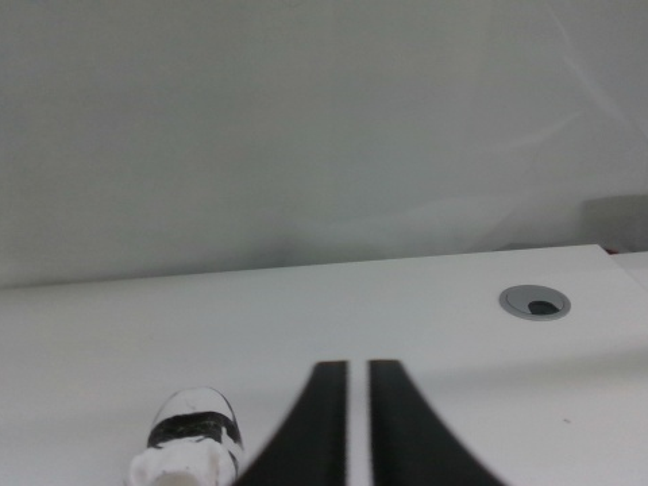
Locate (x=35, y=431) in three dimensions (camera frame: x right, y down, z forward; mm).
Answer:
(-185, 121, 394)

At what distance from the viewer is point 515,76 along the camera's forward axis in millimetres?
576

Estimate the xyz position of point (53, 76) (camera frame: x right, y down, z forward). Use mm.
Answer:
(-227, -140, 516)

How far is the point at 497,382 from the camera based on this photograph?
1.367 feet

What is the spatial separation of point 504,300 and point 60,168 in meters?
0.407

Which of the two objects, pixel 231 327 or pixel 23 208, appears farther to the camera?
pixel 23 208

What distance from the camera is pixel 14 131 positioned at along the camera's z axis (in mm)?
531

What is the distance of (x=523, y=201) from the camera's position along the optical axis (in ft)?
2.071

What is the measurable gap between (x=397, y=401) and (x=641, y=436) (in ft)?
1.097

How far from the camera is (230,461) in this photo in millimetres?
304

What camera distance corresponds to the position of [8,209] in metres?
0.565

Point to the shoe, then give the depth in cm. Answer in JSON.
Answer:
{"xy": [193, 443], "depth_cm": 27.7}

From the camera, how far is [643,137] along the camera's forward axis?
0.625 metres

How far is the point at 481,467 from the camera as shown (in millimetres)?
78

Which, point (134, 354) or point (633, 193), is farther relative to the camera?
point (633, 193)

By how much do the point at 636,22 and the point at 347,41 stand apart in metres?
0.278

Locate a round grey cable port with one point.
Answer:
(536,303)

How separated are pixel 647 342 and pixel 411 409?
0.429 meters
